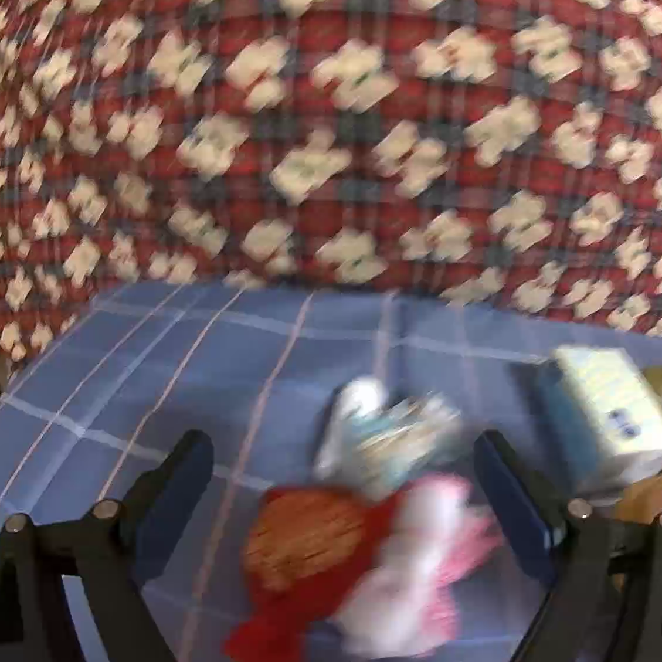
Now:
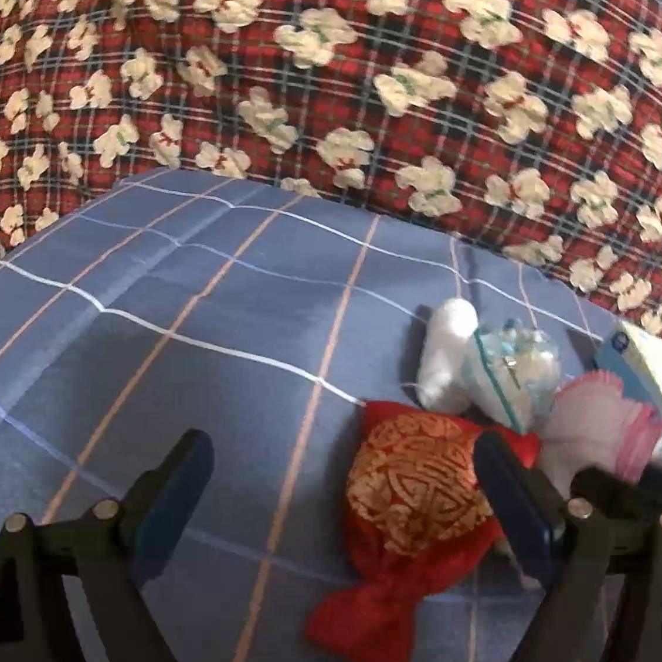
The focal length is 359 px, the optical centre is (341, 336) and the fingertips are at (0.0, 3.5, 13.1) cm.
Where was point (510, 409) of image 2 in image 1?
[369, 492]
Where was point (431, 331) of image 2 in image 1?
[332, 415]
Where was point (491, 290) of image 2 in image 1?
[417, 349]
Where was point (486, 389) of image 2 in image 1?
[351, 475]
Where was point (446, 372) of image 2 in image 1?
[332, 455]
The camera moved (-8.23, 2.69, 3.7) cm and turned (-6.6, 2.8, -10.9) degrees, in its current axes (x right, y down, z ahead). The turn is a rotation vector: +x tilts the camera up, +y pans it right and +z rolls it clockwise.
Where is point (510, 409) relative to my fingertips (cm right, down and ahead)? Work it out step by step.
Match in image 1: (369, 492)
Lens distortion: too large to triangulate
Depth ≈ 14.4 cm
Right of the camera ≈ 7.5 cm
Down from the camera ≈ 3.2 cm
From the fingertips = (right, down, depth) − fingertips = (7.5, 3.2, 14.4) − (0.0, 3.5, 13.1) = (7.5, -0.3, 1.3) cm
Between the fingers? no
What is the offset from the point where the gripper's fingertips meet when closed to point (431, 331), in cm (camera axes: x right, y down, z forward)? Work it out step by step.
Match in image 1: (332, 415)
Lens distortion: small
With the camera's turn undone = (332, 415) rotated by (6.6, -2.8, 10.9) degrees = (304, 368)
Shift in x = 304 − 431 = -127 px
Pixels from centre = 304 − 341 = -37 px
Depth = (focal length × move right − pixels from centre × move ahead) ÷ shift = (359 × (-8.23) − (-37) × 3.7) ÷ (-127) = (-2954.57 − (-136.9)) ÷ (-127) = -2817.67 ÷ (-127) = 22.2 cm
Right of the camera = (x − centre x) × depth ÷ focal length = (431 − 341) × 22.2 ÷ 359 = 5.6 cm
Down from the camera = (y − centre y) × depth ÷ focal length = (331 − 336) × 22.2 ÷ 359 = -0.3 cm
From the fingertips = (right, down, depth) − fingertips = (5.6, -0.3, 22.2) − (0.0, 3.5, 13.1) = (5.6, -3.8, 9.1) cm
Between the fingers? no
